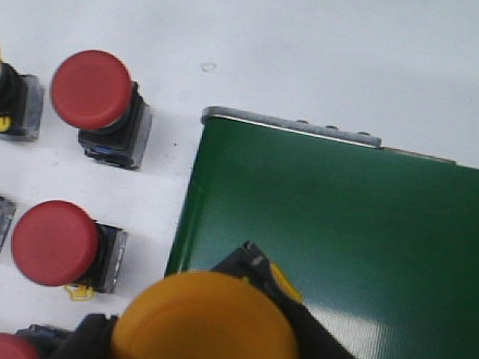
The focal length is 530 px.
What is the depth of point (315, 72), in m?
0.315
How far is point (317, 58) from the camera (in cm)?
31.6
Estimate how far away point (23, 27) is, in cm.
33.5
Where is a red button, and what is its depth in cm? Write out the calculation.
Position in the image: (91, 83)
Edge pixels: (52, 103), (130, 77)
Size in the image = sqrt((130 - 52)^2 + (103 - 77)^2) = 82 px
Real size: about 3.7 cm
Depth = focal length * real size / size in the image = 530 * 3.7 / 82 = 23.9 cm
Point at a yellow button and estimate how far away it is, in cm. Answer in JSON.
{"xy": [204, 355], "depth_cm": 10.2}
